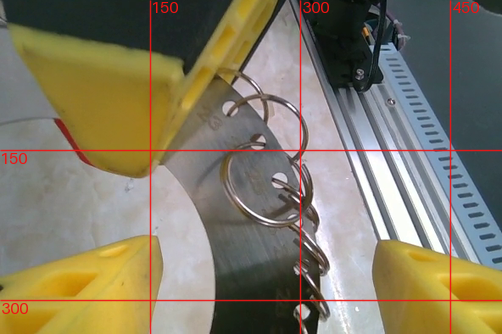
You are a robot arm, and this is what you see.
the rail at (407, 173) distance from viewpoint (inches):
13.8
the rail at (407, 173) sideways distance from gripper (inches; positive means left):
-5.8
